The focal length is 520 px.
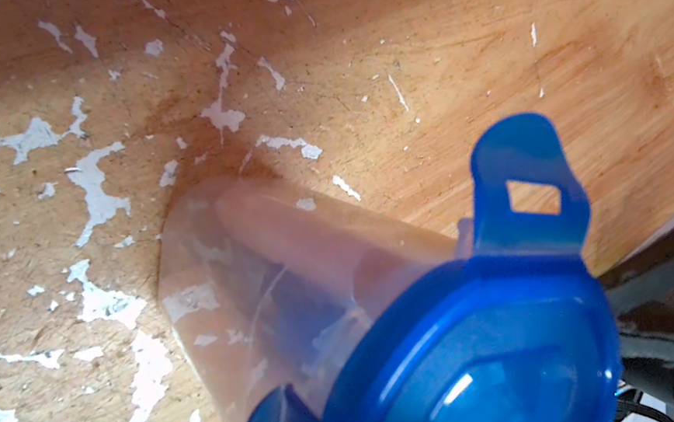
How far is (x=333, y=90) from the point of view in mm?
234

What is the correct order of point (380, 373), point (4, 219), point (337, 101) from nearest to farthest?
point (380, 373) < point (4, 219) < point (337, 101)

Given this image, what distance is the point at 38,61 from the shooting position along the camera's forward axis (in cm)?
17.4

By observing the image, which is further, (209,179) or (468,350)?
(209,179)

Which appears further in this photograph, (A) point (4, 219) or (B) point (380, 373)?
(A) point (4, 219)

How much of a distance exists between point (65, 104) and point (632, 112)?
362 mm

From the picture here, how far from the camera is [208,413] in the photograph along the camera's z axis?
23.3cm

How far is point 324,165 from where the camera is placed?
0.24 m

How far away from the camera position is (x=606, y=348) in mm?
123

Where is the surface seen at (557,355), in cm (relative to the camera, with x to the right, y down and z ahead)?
(4.9, 3.0, 11.4)

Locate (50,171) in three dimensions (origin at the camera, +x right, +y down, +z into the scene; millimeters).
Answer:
(-97, -13, 182)

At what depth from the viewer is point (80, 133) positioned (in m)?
0.18

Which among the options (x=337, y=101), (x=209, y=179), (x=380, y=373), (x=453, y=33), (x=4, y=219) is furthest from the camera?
(x=453, y=33)

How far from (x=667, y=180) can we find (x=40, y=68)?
44.2 centimetres

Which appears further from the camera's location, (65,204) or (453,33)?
(453,33)

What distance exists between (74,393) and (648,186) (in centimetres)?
40.6

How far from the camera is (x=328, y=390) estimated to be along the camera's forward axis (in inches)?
3.73

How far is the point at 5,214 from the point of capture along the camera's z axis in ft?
0.58

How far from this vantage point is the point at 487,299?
97 mm

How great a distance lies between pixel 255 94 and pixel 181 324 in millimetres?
89

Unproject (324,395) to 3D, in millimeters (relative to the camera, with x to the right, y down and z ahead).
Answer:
(-2, 31, 96)

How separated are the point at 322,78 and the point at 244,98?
0.123 feet

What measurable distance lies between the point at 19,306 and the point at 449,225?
202 millimetres
